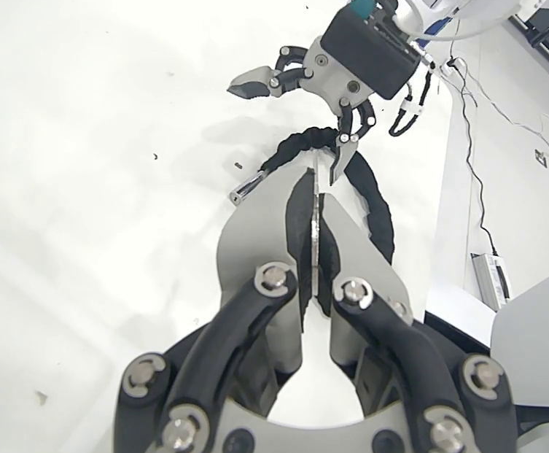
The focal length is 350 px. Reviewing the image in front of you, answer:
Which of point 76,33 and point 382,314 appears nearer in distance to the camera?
point 382,314

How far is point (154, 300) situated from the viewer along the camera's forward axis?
0.309 m

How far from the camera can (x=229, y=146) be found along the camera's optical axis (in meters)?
0.405

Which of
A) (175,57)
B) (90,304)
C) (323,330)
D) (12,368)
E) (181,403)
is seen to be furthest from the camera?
(175,57)

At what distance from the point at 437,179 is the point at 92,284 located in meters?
0.508

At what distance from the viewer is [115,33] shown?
1.315 ft

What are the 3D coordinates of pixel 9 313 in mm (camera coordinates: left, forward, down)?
(187, 265, 61)

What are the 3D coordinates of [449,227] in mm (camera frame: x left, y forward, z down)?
(-806, 1534, 10)

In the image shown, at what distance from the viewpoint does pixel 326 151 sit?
46.9 cm

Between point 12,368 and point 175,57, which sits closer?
point 12,368

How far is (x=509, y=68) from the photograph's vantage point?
8.882ft

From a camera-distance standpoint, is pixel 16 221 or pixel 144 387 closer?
pixel 144 387

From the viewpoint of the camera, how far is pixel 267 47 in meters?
0.504

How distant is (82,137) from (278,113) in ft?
0.752

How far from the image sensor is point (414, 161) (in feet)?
1.794

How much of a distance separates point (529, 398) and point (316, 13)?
0.680 metres

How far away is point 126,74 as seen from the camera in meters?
0.385

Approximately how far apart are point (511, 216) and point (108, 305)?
2099mm

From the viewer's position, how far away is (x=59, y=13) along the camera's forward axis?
37.8cm

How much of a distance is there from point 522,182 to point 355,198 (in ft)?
7.022

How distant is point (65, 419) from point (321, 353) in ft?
0.698

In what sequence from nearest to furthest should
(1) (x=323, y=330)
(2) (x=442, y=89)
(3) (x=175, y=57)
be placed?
(1) (x=323, y=330) → (3) (x=175, y=57) → (2) (x=442, y=89)

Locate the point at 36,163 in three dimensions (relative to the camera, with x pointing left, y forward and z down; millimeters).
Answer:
(203, 313, -54)
